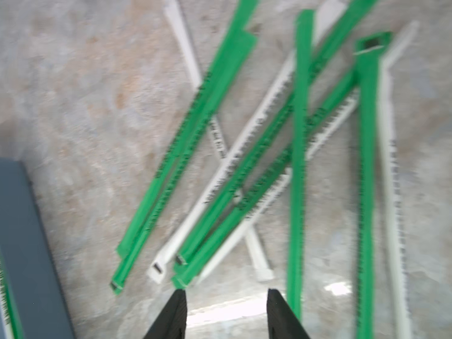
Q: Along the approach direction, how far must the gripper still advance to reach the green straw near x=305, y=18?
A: 0.123 m
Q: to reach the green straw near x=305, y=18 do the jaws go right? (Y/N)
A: Y
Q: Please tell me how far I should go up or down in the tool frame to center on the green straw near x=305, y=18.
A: 0.122 m up
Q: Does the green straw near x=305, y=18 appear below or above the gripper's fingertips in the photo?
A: above
